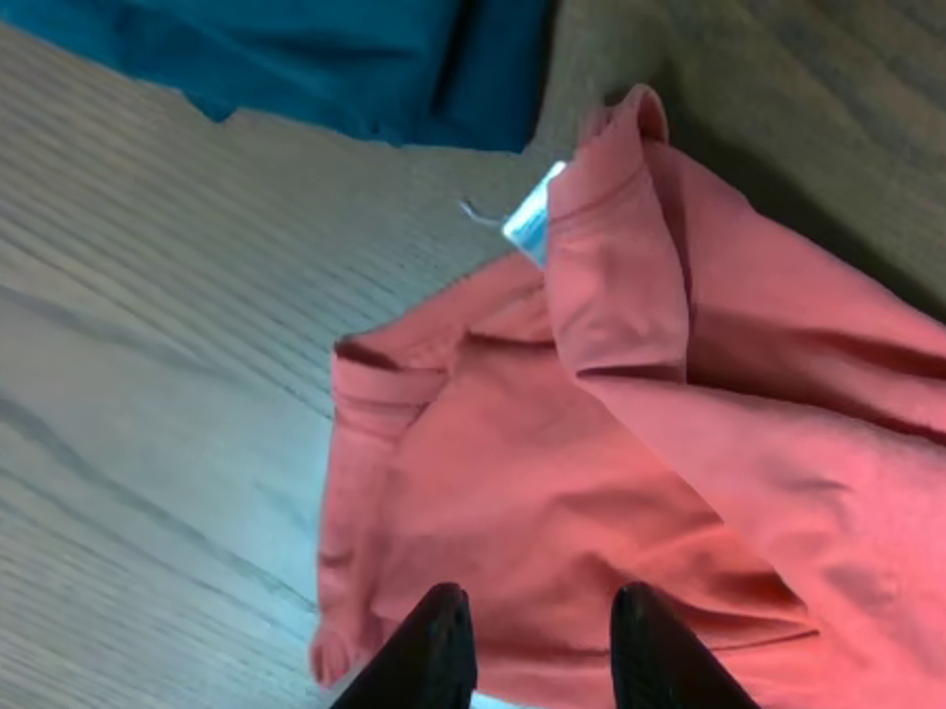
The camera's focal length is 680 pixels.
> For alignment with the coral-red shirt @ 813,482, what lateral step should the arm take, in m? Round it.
About 0.09 m right.
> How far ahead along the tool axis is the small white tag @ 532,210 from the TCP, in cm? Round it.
Around 17 cm forward.
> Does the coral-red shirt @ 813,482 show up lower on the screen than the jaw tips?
Nope.
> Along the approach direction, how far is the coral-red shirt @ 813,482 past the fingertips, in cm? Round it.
Around 12 cm to go.
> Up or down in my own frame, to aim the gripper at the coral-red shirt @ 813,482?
You'd move down.
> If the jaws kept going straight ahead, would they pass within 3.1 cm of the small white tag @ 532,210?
yep
